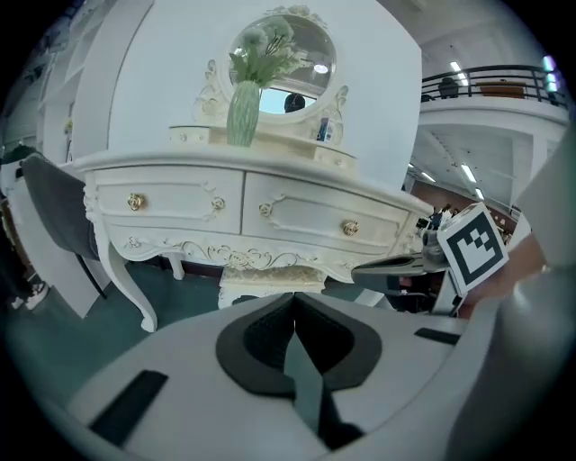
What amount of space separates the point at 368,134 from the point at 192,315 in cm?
133.8

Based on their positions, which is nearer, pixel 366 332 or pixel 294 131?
pixel 366 332

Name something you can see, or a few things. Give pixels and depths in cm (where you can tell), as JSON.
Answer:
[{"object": "oval mirror", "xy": [311, 47]}, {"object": "cream stool", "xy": [271, 278], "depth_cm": 42.4}, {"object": "table", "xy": [243, 202], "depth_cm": 22.9}]

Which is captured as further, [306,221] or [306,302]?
[306,221]

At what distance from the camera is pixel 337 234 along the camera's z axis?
0.865 feet

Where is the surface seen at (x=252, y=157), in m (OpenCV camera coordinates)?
(-0.056, -0.111, 0.191)

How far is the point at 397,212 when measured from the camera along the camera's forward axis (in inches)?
9.92

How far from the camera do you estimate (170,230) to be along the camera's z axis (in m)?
0.225

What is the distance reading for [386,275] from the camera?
0.143 meters

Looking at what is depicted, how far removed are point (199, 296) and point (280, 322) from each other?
88.5cm

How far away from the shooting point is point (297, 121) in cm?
47.1

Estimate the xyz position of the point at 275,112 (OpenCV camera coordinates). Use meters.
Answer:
(-0.052, -0.476, 0.453)

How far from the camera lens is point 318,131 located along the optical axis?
451 millimetres

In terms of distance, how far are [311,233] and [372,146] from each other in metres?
0.670

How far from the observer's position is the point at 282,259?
0.941 feet

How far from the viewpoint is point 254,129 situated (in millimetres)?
222

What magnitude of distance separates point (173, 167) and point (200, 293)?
81.2cm
